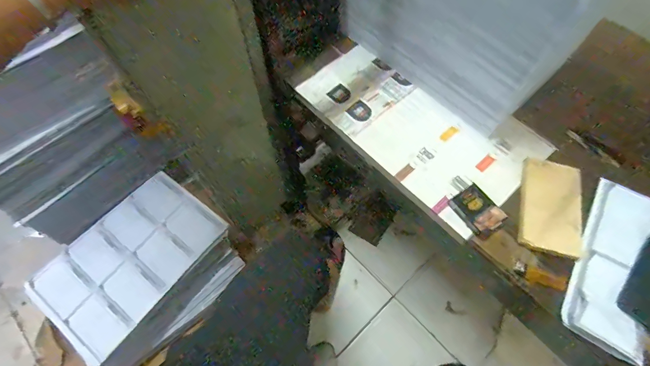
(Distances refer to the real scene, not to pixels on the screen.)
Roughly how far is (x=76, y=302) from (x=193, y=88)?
624 millimetres

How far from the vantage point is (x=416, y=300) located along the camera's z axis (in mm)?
1068

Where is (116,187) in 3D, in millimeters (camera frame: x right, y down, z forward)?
(-616, 13, 1011)

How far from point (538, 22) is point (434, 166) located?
1.038ft

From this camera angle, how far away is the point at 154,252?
0.944 meters

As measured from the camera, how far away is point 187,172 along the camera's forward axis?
1.145m

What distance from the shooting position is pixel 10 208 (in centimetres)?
83.0

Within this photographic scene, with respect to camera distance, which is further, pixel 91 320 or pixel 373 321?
pixel 373 321

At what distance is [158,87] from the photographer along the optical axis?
0.886 metres

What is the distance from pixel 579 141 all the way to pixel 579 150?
0.072ft

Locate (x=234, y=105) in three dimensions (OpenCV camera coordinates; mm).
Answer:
(-286, -244, 1088)

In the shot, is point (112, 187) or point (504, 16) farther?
point (112, 187)

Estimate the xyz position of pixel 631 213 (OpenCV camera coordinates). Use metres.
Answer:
(0.556, 0.056, 0.621)

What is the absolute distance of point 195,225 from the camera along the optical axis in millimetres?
980

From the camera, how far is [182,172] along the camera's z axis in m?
1.133

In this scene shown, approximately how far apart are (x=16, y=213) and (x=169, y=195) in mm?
350

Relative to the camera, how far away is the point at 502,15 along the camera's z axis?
25.72 inches

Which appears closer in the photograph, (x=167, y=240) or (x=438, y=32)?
(x=438, y=32)

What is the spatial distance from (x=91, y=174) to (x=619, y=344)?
3.897 feet

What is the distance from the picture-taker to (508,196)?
25.69 inches

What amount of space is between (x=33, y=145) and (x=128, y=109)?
213mm

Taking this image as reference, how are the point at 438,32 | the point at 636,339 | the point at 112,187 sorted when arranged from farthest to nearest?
the point at 112,187, the point at 438,32, the point at 636,339

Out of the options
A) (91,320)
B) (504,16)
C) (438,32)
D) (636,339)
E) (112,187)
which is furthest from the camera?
(112,187)
